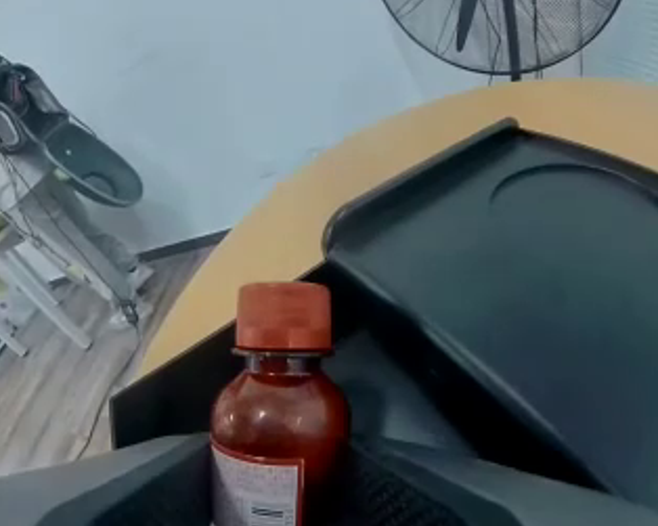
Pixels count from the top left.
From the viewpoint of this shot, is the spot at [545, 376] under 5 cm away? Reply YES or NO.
NO
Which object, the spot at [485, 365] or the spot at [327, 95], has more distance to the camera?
The spot at [327, 95]
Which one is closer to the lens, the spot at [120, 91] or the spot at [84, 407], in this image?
The spot at [84, 407]
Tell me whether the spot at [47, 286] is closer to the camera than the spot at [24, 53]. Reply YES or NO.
NO
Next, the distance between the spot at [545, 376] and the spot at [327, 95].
141.1 cm
